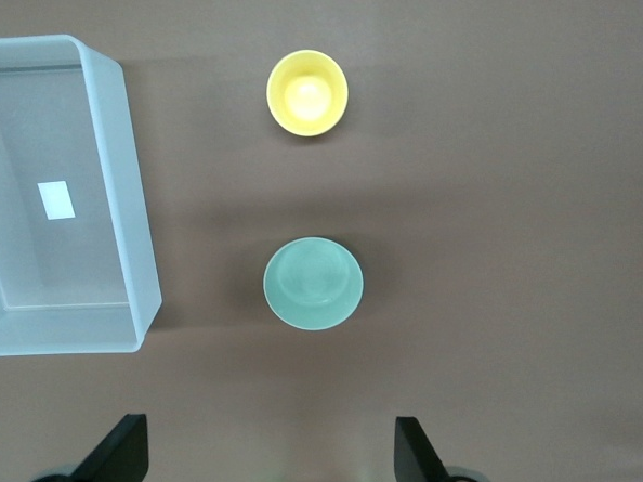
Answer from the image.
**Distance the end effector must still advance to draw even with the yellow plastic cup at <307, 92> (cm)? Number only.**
32.7

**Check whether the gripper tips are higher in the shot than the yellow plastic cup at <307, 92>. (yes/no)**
No.

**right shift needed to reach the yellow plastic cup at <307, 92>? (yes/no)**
Yes.

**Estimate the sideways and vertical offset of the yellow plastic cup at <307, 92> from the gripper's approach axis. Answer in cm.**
right: 1.9, then up: 22.8

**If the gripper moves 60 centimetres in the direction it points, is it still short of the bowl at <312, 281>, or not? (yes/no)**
No.

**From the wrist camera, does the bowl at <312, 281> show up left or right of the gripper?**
right

